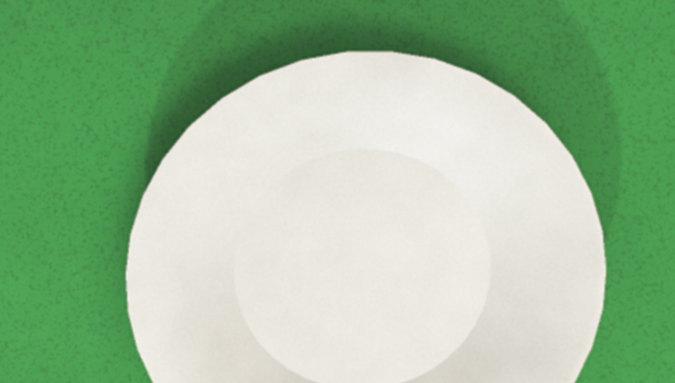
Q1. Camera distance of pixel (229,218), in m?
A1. 0.341 metres

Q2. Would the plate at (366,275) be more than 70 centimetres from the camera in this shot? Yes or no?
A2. No

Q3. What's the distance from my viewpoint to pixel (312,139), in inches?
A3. 13.2 inches

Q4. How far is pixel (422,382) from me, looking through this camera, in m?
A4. 0.363 metres

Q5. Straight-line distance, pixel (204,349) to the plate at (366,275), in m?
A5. 0.062 metres

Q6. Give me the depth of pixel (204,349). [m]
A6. 0.349 metres

